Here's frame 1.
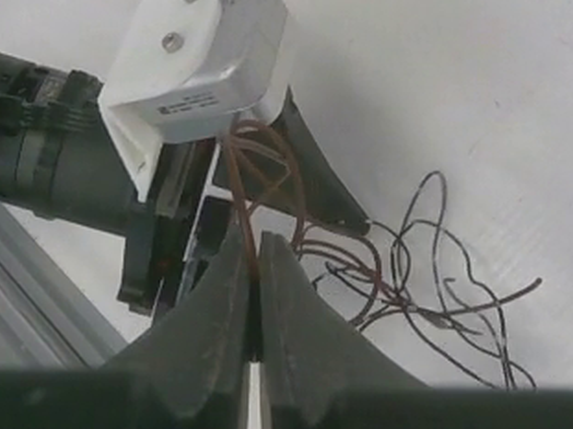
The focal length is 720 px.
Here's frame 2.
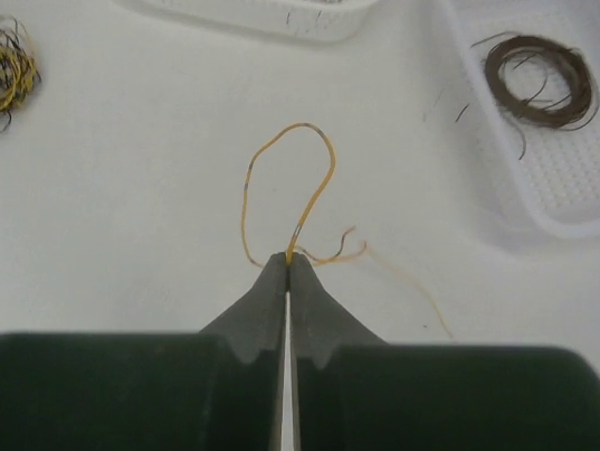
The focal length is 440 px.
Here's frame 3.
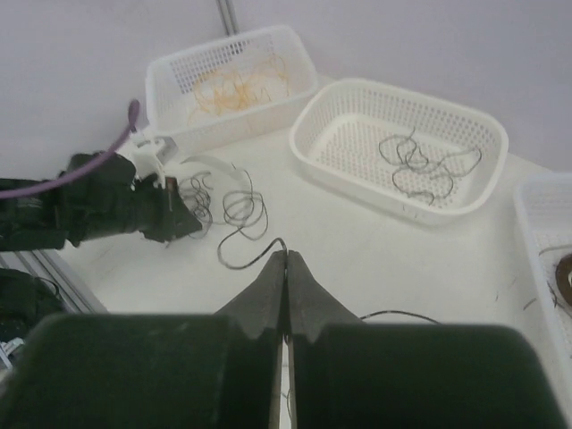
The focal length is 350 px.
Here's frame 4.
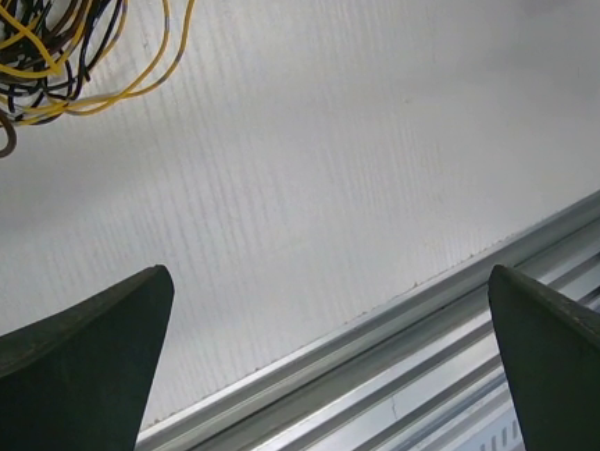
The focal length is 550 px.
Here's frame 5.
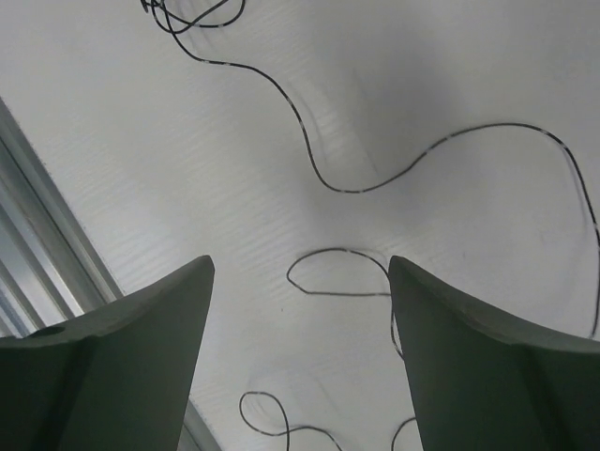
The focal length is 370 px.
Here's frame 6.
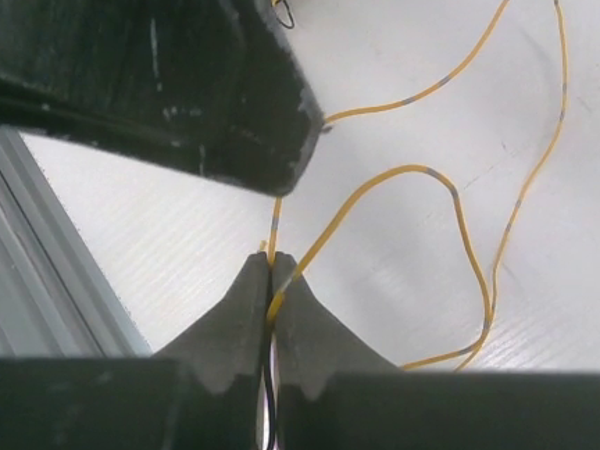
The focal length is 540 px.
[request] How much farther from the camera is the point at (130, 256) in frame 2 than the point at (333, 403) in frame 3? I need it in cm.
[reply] 42.3 cm
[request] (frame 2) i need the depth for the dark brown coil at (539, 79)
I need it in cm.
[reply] about 53.4 cm
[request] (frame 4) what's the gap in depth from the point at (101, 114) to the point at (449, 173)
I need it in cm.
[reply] about 9.6 cm
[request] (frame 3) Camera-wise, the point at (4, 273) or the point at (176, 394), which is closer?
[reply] the point at (176, 394)
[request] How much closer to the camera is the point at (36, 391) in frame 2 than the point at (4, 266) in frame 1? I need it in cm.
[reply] 41.7 cm
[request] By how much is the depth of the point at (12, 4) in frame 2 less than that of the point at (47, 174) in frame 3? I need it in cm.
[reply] 24.0 cm
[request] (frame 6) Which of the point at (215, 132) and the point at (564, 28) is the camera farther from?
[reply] the point at (564, 28)
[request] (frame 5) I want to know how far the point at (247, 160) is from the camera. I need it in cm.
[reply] about 22.1 cm
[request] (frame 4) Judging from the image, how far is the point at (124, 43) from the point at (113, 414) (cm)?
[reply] about 13.9 cm
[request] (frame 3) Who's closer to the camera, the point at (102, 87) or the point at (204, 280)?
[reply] the point at (204, 280)
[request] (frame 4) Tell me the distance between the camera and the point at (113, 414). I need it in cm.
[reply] about 11.4 cm
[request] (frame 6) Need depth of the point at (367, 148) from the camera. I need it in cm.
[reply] about 30.0 cm
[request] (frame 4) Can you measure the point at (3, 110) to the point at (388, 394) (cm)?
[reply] about 24.3 cm
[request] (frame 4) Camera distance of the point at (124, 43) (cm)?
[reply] about 20.1 cm
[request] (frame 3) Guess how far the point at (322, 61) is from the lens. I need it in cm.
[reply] about 81.6 cm
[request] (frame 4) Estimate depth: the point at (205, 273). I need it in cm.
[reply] about 24.0 cm
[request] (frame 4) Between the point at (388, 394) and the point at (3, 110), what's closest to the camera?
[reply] the point at (3, 110)
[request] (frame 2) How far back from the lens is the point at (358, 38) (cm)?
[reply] about 54.7 cm
